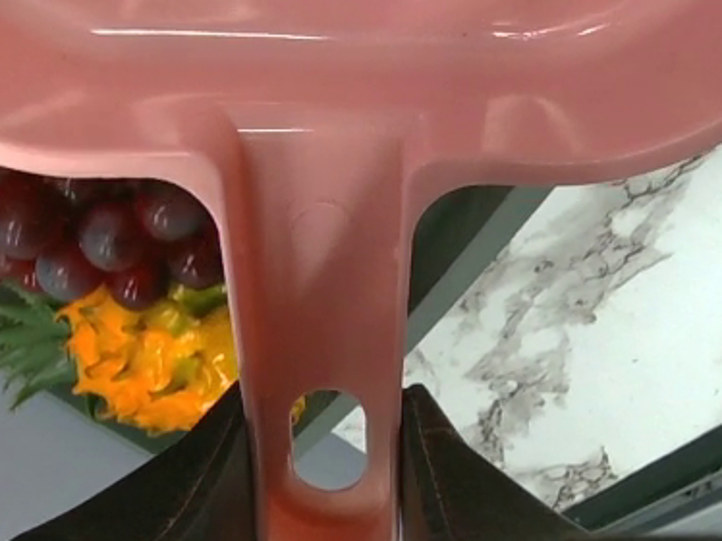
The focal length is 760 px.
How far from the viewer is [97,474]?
40.1 cm

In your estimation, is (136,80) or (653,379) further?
(653,379)

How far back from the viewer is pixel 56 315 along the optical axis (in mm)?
291

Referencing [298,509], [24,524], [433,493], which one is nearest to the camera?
[433,493]

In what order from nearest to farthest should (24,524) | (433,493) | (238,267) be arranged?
(433,493), (238,267), (24,524)

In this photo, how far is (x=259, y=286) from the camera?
0.115 m

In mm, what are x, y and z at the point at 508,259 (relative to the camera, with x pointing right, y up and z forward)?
(57, 4, 292)

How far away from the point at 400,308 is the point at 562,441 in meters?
0.262

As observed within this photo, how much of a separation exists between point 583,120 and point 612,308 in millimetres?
193

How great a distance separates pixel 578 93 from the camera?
113 mm

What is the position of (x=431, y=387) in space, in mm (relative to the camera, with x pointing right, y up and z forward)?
(34, -57, 365)

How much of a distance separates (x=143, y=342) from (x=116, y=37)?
0.485 ft

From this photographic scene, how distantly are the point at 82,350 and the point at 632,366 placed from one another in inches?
8.39

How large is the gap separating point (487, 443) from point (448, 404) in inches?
1.20

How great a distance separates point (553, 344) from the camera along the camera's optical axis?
0.312m

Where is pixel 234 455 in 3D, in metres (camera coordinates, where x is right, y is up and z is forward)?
(-0.017, -0.025, 0.102)

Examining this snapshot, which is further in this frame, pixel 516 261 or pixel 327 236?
pixel 516 261

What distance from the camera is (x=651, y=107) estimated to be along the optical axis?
0.343 feet

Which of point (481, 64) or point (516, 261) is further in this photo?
point (516, 261)

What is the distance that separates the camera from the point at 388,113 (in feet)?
0.355

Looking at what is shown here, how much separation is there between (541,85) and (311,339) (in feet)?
0.173

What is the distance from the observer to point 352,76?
0.385ft

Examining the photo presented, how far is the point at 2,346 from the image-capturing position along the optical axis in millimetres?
367
